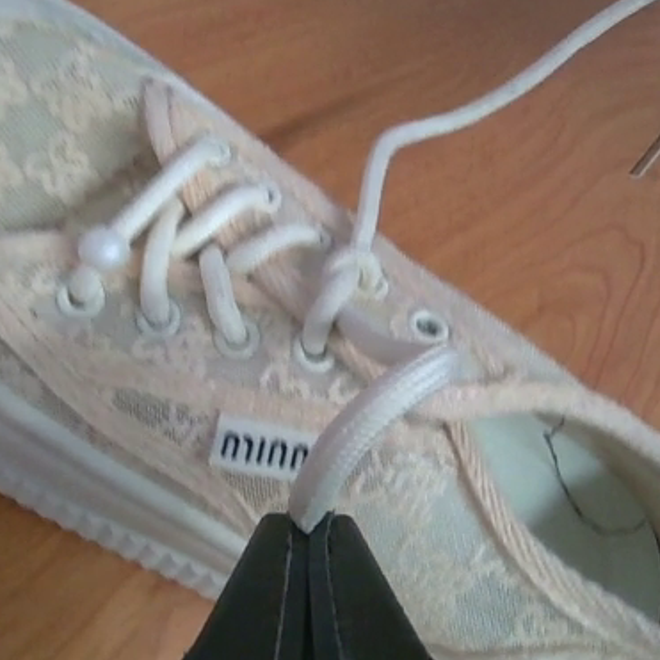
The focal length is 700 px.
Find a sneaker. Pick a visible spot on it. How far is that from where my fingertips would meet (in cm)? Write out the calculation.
Where the fingertips would meet: pixel (309, 558), depth: about 9.5 cm
Sneaker: pixel (72, 273), depth: about 13.5 cm
Ahead = object depth - fingertip depth = 13.5 - 9.5 = 4.0 cm
Right of the fingertips: about -4.6 cm
Down from the fingertips: about -4.1 cm
Straight-line distance = sqrt(ahead^2 + right^2 + down^2) = sqrt(4.0^2 + (-4.6)^2 + (-4.1)^2) = 7.3 cm
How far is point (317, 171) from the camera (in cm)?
23.1
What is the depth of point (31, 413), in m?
0.130
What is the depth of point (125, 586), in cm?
16.4
